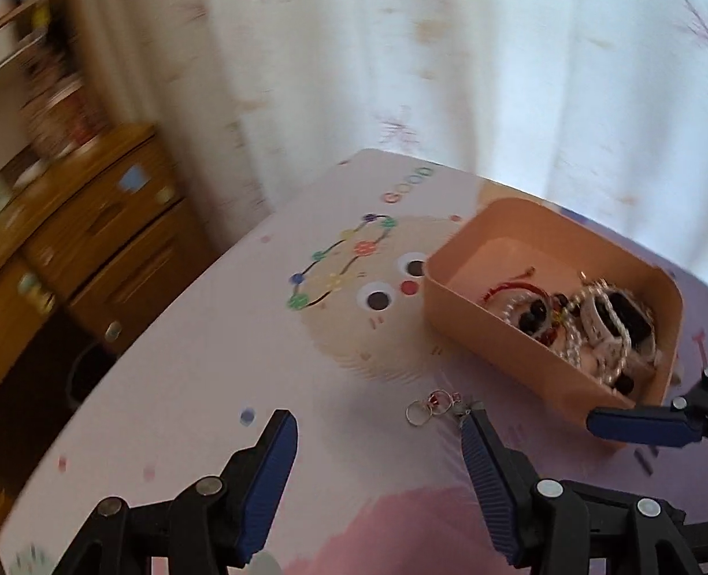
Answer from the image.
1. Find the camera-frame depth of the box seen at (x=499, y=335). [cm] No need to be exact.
20 centimetres, roughly.
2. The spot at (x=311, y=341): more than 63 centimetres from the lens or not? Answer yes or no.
no
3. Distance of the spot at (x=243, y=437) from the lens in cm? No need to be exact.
I'd estimate 21 centimetres.
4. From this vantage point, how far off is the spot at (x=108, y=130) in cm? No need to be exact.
The spot at (x=108, y=130) sits about 66 centimetres away.
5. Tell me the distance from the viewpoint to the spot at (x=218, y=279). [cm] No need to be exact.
Estimated at 32 centimetres.
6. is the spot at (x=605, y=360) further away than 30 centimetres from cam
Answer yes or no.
no
